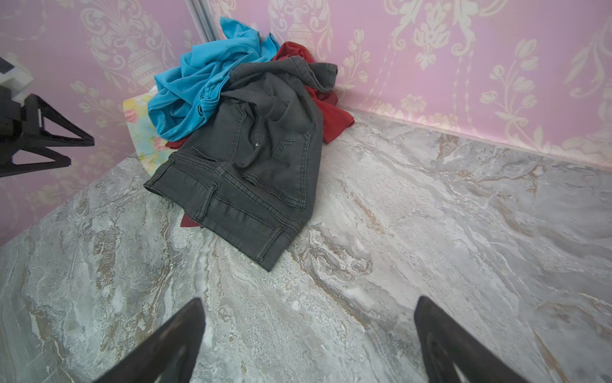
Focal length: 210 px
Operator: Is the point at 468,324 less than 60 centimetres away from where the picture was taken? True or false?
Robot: true
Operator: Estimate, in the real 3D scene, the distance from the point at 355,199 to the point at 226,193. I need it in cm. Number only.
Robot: 21.0
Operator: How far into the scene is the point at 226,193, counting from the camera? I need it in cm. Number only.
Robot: 33.9
